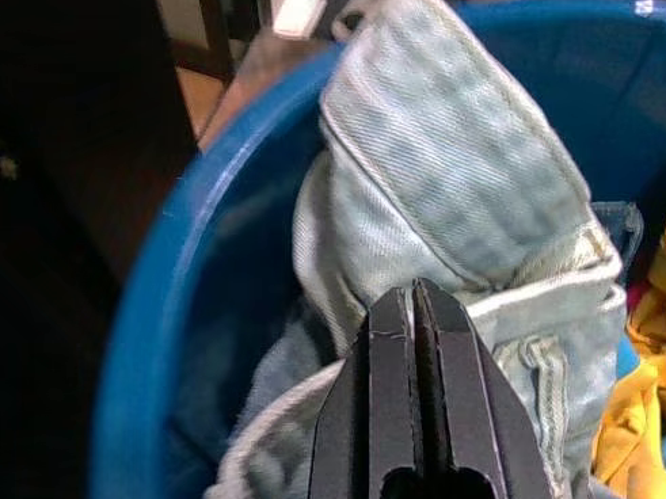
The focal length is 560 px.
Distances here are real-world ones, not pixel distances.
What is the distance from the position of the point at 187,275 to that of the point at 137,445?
41 millimetres

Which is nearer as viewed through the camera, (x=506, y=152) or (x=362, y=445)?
(x=362, y=445)

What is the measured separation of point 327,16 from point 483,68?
0.98 meters

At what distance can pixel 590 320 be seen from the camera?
15.5 centimetres

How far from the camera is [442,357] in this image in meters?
0.08

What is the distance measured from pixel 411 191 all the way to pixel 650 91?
0.504ft

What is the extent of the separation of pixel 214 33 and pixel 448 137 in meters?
0.84

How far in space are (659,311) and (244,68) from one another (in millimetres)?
829

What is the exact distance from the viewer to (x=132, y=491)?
103 millimetres

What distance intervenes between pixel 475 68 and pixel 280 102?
0.06 meters

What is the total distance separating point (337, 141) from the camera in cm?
14.0

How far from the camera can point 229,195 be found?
0.499 ft

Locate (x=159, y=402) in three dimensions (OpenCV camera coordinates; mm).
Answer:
(-36, 31, 115)

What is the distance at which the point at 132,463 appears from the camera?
106 millimetres

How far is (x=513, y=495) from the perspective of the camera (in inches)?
2.59

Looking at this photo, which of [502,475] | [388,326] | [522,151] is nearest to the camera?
[502,475]

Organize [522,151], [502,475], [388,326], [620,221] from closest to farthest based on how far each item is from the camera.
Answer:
[502,475] < [388,326] < [522,151] < [620,221]

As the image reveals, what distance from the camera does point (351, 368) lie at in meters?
0.09

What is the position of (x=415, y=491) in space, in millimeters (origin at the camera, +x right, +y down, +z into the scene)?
(10, 31, 70)

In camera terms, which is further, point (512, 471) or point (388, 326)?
point (388, 326)

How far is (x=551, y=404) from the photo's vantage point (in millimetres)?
155

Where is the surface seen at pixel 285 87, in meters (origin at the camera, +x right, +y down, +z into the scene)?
(-0.015, -0.052, 0.175)

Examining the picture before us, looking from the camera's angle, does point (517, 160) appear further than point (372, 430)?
Yes
